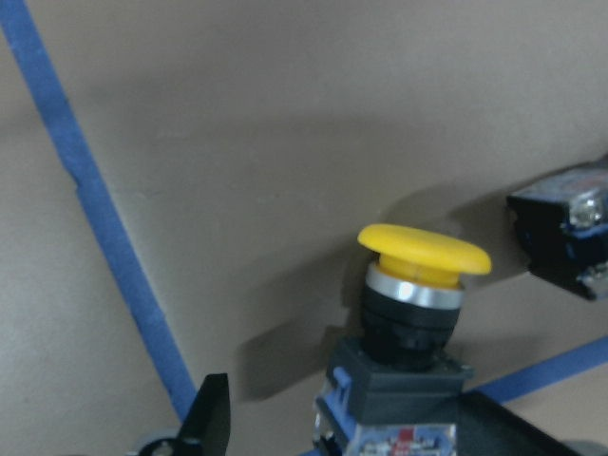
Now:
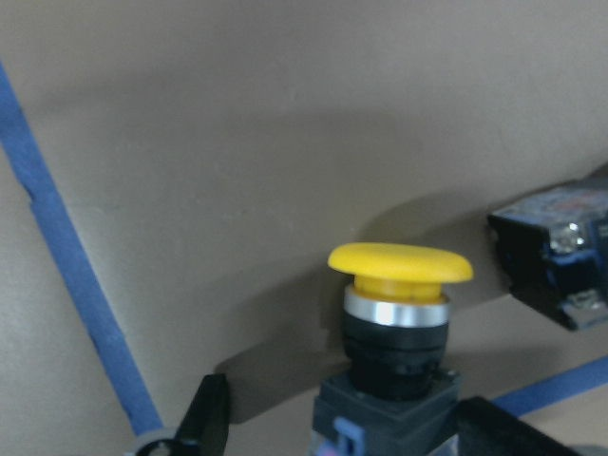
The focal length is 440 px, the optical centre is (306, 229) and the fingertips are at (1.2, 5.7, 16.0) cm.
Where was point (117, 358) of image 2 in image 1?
[157, 337]
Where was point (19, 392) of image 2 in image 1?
[65, 371]
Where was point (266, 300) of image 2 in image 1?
[297, 277]
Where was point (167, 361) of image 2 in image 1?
[205, 338]
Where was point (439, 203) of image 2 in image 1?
[460, 186]
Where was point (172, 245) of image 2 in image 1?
[210, 228]
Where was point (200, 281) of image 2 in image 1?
[237, 261]
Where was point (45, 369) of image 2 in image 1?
[89, 347]
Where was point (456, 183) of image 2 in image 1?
[476, 167]
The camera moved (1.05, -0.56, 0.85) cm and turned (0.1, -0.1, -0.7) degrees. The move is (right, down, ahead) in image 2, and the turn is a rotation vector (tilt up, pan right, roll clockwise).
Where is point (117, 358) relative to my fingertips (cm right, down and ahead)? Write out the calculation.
In image 1: (157, 337)
Lens distortion: small
Without the rotation = (157, 337) rotated by (-0.1, 0.1, 0.7) degrees = (156, 336)
Shift in x = 156 - 117 = 39 px
Pixels from centre = 156 - 306 = -150 px
Depth = (focal length * move right - pixels from centre * move ahead) / shift = (440 * 1.05 - (-150) * 0.85) / 39 = (462 - (-127.5)) / 39 = 589.5 / 39 = 15.1 cm
Right of the camera = (x - centre x) * depth / focal length = (117 - 306) * 15.1 / 440 = -6.5 cm
Down from the camera = (y - centre y) * depth / focal length = (358 - 229) * 15.1 / 440 = 4.4 cm
Offset = (right, down, depth) - fingertips = (-6.5, 4.4, 15.1) - (1.2, 5.7, 16.0) = (-7.7, -1.3, -0.9) cm
Between the fingers? no
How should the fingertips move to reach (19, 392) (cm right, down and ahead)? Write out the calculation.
In image 1: (65, 371)
Lens distortion: small
Without the rotation = (65, 371) rotated by (-0.1, 0.1, 0.7) degrees = (64, 369)
Shift in x = 64 - 19 = 45 px
Pixels from centre = 64 - 306 = -242 px
Depth = (focal length * move right - pixels from centre * move ahead) / shift = (440 * 1.05 - (-242) * 0.85) / 45 = (462 - (-205.7)) / 45 = 667.7 / 45 = 14.8 cm
Right of the camera = (x - centre x) * depth / focal length = (19 - 306) * 14.8 / 440 = -9.7 cm
Down from the camera = (y - centre y) * depth / focal length = (392 - 229) * 14.8 / 440 = 5.5 cm
Offset = (right, down, depth) - fingertips = (-9.7, 5.5, 14.8) - (1.2, 5.7, 16.0) = (-10.9, -0.2, -1.2) cm
Between the fingers? no
